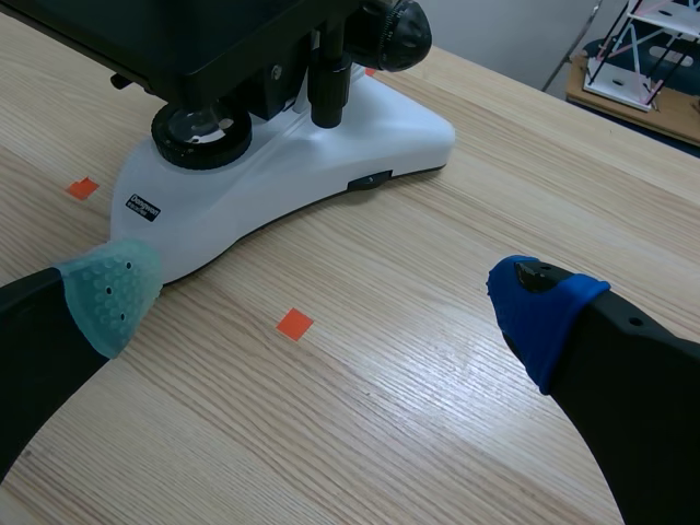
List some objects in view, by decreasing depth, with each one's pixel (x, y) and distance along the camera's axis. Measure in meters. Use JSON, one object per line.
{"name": "orange tape square", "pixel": [81, 189], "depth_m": 0.351}
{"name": "orange tape square", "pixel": [295, 324], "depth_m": 0.311}

